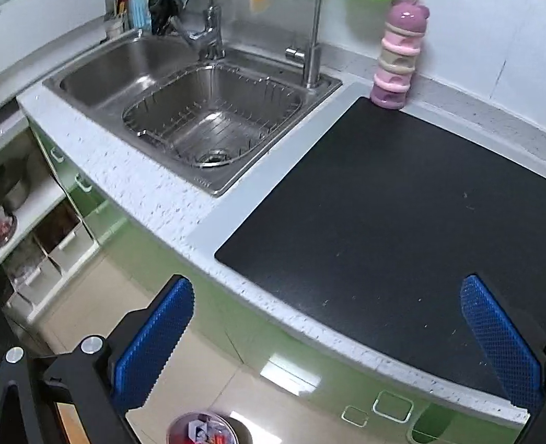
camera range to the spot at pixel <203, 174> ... 47.5 centimetres
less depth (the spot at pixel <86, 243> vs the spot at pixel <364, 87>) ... The spot at pixel <364, 87>
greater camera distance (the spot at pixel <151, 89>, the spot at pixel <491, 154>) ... The spot at pixel <151, 89>
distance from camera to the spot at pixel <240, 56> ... 72.9 centimetres
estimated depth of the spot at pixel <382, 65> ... 52.1 centimetres
